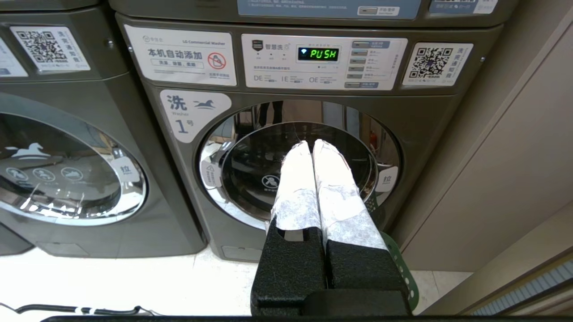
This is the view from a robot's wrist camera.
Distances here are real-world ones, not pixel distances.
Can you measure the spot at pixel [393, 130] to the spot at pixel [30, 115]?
821 millimeters
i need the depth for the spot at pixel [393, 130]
658 millimeters
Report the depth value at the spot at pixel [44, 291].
1126 millimeters
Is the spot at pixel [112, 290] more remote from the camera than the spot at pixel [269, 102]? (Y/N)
Y
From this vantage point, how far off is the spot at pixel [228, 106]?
605 millimeters
